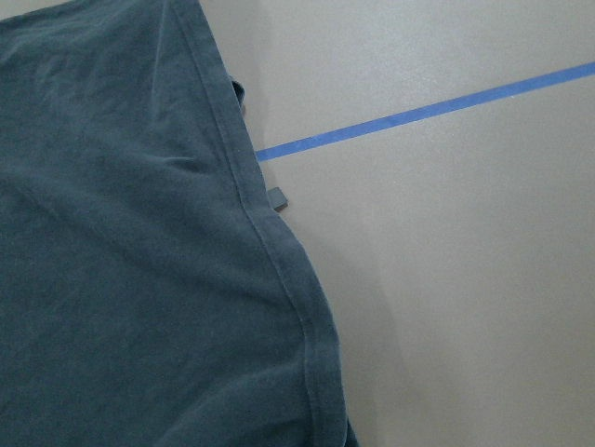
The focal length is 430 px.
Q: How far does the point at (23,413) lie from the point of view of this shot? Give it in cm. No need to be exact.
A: 30
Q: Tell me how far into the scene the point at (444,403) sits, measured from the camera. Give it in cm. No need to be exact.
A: 26
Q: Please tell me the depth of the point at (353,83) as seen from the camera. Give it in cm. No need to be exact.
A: 34
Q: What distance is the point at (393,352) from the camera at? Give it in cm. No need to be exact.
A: 28
